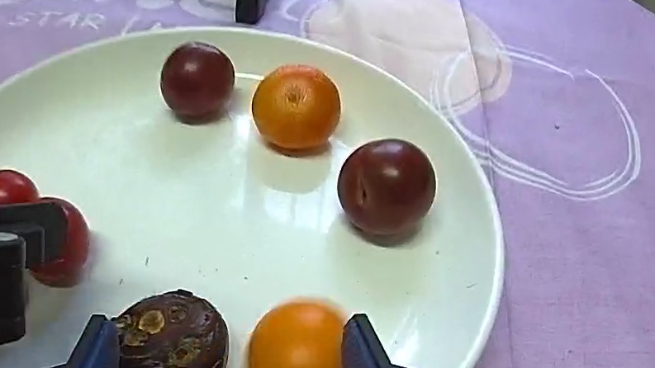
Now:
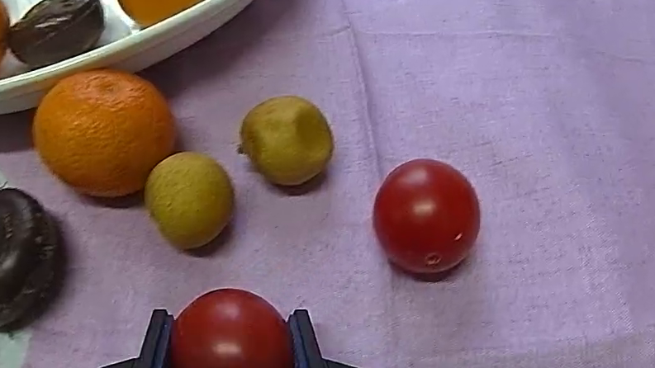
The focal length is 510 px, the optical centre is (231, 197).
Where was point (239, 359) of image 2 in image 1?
out of view
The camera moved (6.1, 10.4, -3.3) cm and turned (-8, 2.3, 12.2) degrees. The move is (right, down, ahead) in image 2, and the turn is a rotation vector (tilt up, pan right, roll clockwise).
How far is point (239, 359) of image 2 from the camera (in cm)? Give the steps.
Same point in image 1: out of view, so can't triangulate
Depth ≈ 10.1 cm
